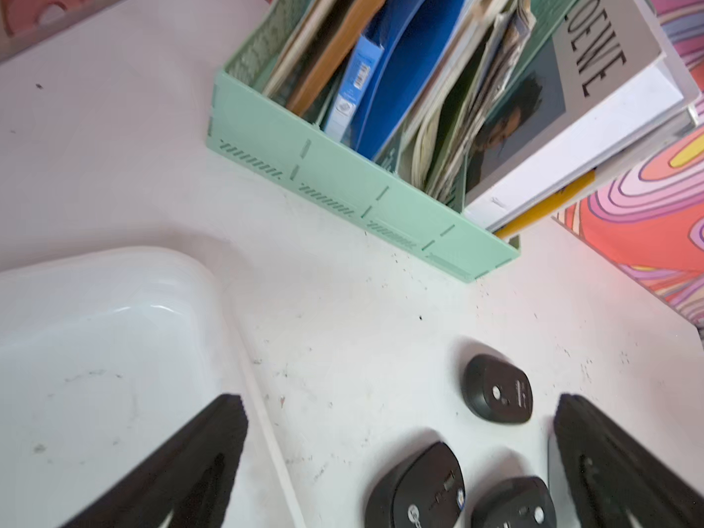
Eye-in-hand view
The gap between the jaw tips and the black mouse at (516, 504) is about 287 millimetres.
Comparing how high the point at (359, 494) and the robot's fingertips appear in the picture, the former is lower.
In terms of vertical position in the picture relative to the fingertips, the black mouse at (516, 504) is further down.
